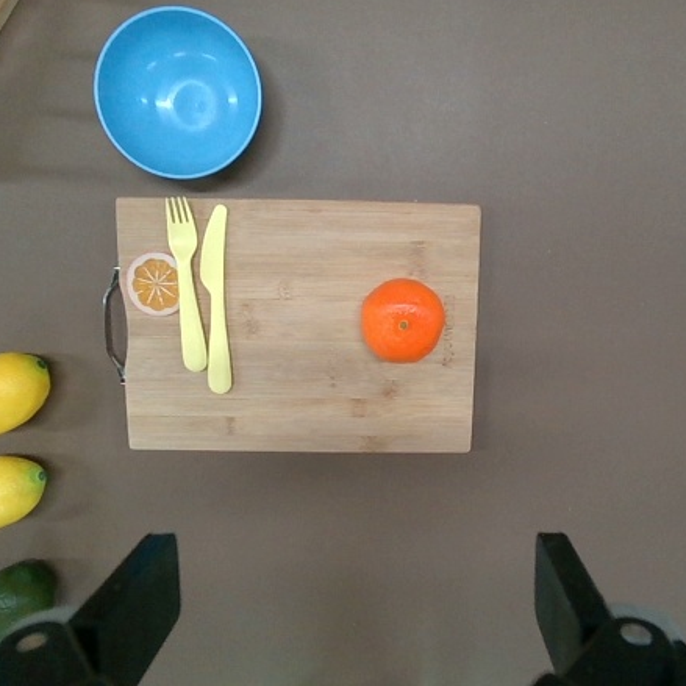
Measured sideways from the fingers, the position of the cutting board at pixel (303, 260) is 7.5 centimetres left.
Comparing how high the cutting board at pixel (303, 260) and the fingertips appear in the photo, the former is higher.
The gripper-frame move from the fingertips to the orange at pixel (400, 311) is 1.2 centimetres right, 3.7 centimetres up and 34.5 centimetres forward.
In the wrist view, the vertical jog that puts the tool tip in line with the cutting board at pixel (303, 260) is 8.0 centimetres up.
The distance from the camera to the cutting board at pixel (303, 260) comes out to 55.0 centimetres.
